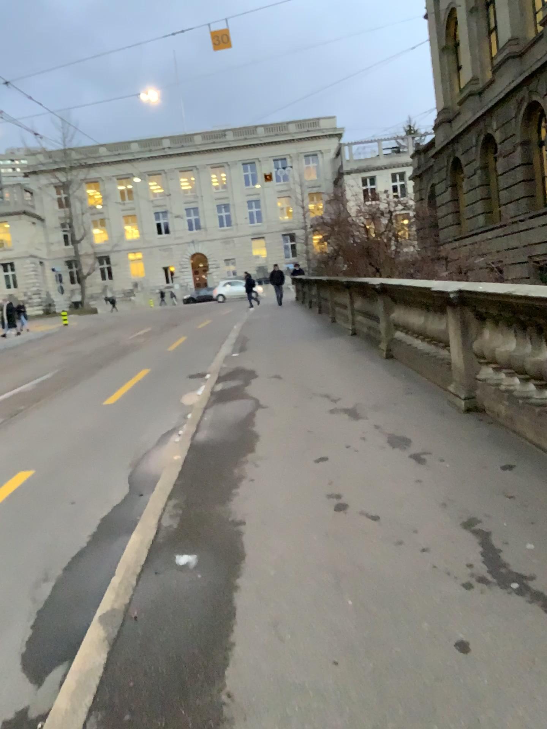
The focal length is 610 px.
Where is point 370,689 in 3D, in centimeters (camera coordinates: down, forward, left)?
(114, 209, -34)

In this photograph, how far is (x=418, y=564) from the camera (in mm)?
2824

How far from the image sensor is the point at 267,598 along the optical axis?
108 inches

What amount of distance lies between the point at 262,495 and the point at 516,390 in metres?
2.01

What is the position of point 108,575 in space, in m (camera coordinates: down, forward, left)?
(1.20, 3.34, 0.90)

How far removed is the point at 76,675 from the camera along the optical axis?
7.92ft

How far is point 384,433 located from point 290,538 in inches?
71.1

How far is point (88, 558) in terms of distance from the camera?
3619 millimetres

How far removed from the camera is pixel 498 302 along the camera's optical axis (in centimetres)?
465

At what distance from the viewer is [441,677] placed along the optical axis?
2088 mm

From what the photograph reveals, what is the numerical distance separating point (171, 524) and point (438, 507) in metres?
1.59

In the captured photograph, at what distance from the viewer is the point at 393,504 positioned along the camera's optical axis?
3.51m

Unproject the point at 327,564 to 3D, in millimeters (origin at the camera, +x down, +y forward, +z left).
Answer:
(1007, 2959, -269)

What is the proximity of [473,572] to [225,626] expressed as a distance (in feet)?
3.62

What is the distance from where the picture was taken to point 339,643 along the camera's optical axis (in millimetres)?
2348

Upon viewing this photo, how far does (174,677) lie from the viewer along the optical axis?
231cm
